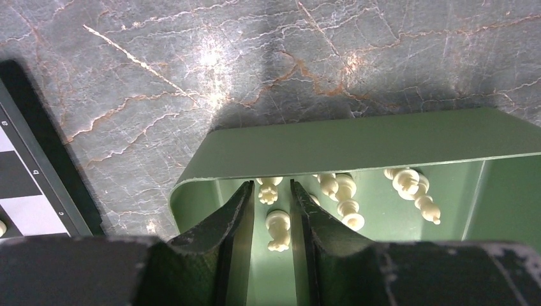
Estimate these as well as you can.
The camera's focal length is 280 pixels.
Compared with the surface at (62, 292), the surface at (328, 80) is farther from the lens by 12.4 cm.
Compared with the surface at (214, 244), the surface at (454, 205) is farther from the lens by 12.3 cm.
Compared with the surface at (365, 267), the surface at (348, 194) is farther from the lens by 13.0 cm.
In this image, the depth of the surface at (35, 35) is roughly 14.5 cm.
